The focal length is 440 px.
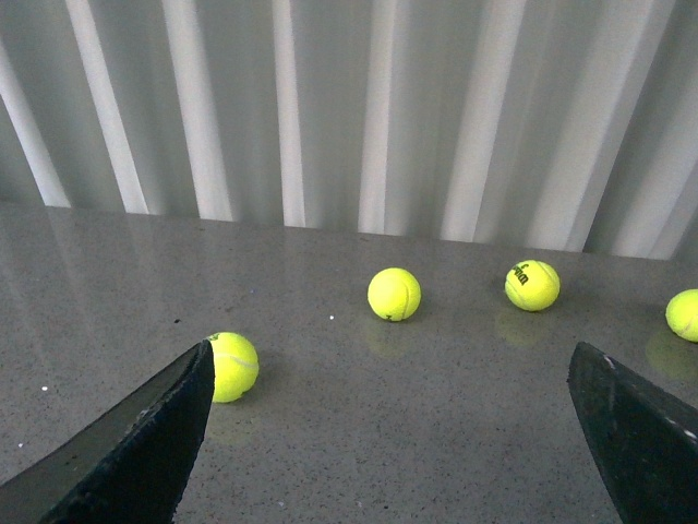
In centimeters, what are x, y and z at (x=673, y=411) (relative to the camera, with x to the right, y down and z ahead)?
(5.7, 2.5, 7.5)

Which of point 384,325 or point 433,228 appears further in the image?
point 433,228

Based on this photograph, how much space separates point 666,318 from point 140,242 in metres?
0.774

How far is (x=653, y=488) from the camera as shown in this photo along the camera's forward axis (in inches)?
2.99

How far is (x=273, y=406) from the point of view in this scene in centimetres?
42.7

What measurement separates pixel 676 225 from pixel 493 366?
456 mm

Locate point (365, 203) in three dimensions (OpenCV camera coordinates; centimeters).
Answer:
(2.9, -10.9, 73.7)

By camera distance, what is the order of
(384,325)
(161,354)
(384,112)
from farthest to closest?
1. (384,112)
2. (384,325)
3. (161,354)

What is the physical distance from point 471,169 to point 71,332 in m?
0.596

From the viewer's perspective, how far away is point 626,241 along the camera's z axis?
0.727m

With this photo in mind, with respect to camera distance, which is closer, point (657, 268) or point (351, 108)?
point (351, 108)

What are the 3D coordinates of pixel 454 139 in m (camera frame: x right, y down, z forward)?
(0.163, -0.199, 0.671)

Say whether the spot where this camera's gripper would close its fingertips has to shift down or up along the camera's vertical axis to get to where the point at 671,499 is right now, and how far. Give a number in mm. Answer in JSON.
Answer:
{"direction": "down", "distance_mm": 17}

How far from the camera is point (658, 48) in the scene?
0.587 metres

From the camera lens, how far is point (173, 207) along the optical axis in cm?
79.6

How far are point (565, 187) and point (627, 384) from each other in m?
0.687

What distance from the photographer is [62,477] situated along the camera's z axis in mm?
61

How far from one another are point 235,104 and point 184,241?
0.233m

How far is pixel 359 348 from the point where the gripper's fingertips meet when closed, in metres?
0.414

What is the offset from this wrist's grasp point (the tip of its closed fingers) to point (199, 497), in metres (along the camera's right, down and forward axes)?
(-0.129, 0.162, 0.244)

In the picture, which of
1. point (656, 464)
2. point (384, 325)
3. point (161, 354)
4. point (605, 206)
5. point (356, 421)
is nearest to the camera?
point (656, 464)

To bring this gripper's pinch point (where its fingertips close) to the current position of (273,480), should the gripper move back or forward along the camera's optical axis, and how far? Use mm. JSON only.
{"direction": "forward", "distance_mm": 260}

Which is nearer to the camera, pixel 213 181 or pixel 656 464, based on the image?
pixel 656 464

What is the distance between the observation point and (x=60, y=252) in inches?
26.08

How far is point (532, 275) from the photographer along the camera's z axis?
575mm

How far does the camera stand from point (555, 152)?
671mm

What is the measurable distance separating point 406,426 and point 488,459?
0.256ft
